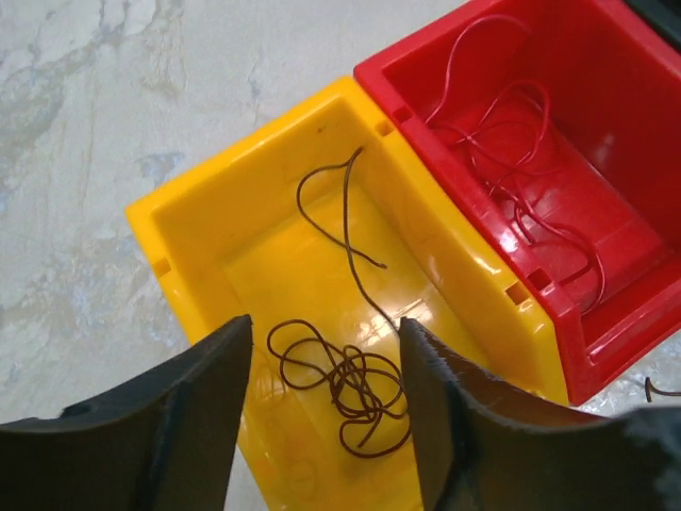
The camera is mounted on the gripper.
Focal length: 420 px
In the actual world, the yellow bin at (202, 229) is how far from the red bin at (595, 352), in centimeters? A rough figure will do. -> 19 cm
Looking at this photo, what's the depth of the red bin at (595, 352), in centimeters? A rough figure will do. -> 18 cm
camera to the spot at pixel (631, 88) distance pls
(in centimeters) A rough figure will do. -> 19 cm
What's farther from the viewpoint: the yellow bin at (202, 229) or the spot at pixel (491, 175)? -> the spot at pixel (491, 175)
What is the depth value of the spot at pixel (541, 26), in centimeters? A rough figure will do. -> 21 cm
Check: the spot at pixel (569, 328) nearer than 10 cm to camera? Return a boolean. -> false
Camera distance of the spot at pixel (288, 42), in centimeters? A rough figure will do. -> 30 cm
